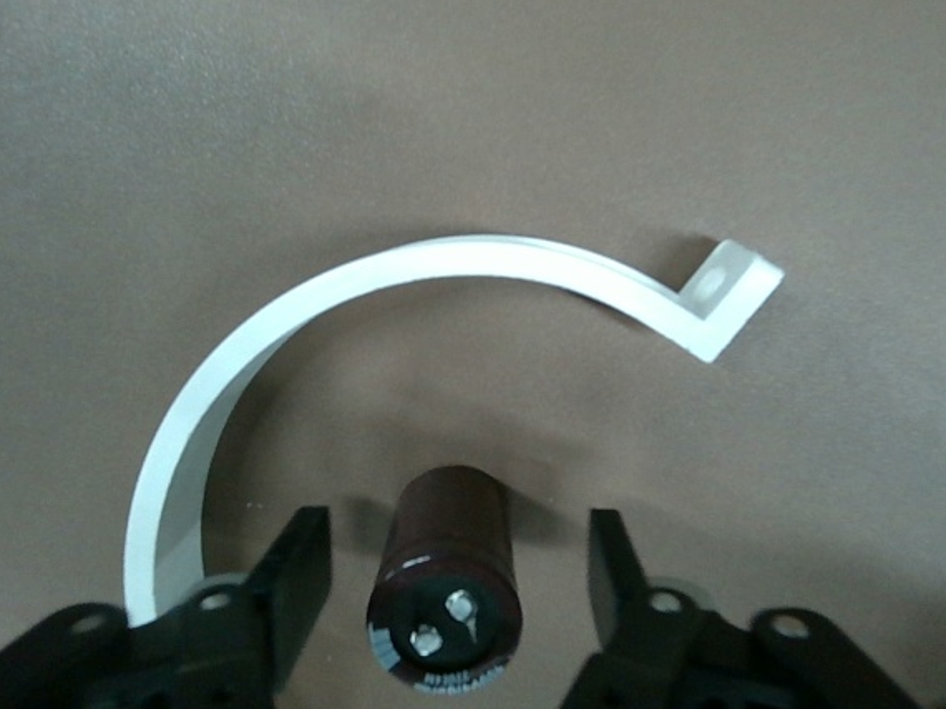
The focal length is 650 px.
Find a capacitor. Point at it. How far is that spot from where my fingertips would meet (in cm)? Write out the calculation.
Where the fingertips would meet: pixel (457, 561), depth ≈ 16.4 cm
Capacitor: pixel (443, 608), depth ≈ 12.0 cm
Ahead = object depth - fingertip depth = 12.0 - 16.4 = -4.4 cm
Right of the fingertips ≈ 0.0 cm
Down from the fingertips ≈ -0.8 cm
Straight-line distance = sqrt(ahead^2 + right^2 + down^2) = sqrt((-4.4)^2 + 0.0^2 + (-0.8)^2) = 4.5 cm
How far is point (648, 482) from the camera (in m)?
0.164
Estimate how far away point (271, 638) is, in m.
0.119
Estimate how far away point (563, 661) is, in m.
0.171
